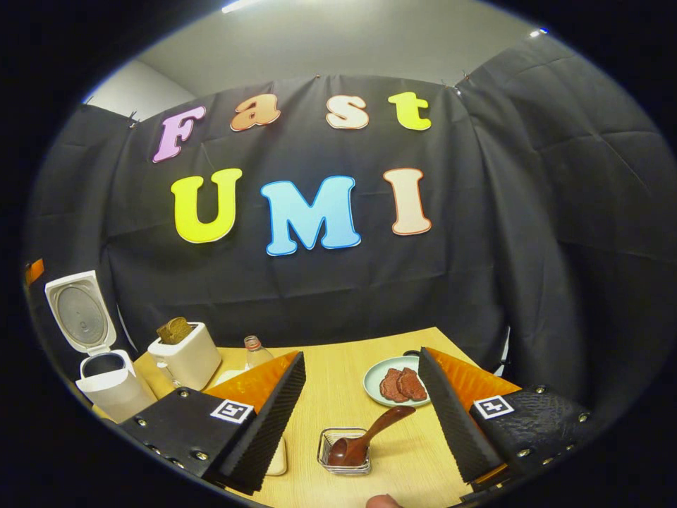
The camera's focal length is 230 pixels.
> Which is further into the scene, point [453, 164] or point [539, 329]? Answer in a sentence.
When point [453, 164] and point [539, 329] are compared by camera distance, the farther is point [453, 164].
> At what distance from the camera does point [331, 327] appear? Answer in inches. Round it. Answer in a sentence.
Point [331, 327] has a depth from the camera of 34 inches.
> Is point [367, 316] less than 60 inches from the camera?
yes
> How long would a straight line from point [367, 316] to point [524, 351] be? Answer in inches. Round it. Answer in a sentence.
Measured point to point, point [367, 316] and point [524, 351] are 26 inches apart.
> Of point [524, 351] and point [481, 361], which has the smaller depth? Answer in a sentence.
Comparing point [524, 351] with point [481, 361], the nearer to the camera is point [524, 351].
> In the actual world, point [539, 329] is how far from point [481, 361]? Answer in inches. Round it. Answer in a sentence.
Point [481, 361] lies at a distance from point [539, 329] of about 14 inches.
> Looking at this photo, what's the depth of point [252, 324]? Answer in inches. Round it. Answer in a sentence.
The camera's distance to point [252, 324] comes out to 33 inches.
